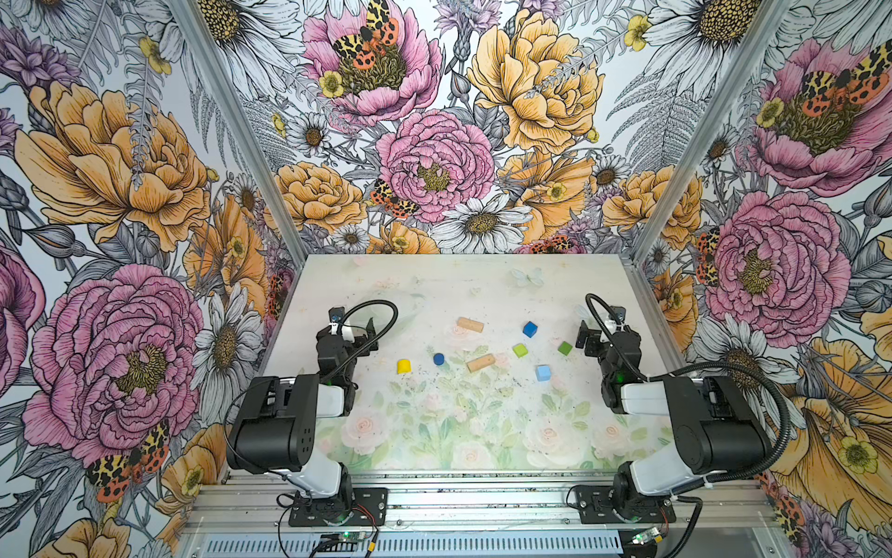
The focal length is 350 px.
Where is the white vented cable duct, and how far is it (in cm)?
(216, 545), 71.0 cm
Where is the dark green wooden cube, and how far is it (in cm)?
(565, 347), 100.9 cm
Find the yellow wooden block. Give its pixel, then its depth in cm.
(403, 366), 96.0 cm
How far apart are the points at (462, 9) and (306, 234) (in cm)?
79.1
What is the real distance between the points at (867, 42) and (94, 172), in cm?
125.7
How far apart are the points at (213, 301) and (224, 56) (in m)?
0.55
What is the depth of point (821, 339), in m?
0.66
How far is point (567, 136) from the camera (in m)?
0.95
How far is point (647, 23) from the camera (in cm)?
76.6
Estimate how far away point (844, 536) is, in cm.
62.2
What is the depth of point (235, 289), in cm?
89.6
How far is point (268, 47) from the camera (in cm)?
78.1
